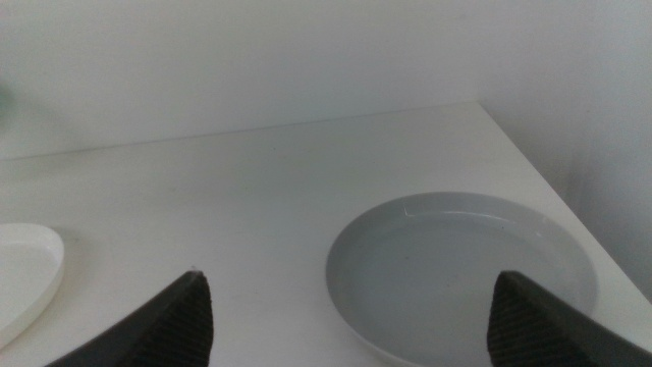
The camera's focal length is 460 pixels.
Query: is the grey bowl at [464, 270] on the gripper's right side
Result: yep
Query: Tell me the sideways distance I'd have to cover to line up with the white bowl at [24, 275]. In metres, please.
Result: 0.269 m to the left
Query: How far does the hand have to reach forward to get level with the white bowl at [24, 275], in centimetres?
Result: approximately 24.8 cm
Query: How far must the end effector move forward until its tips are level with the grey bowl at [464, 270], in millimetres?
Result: approximately 213 mm
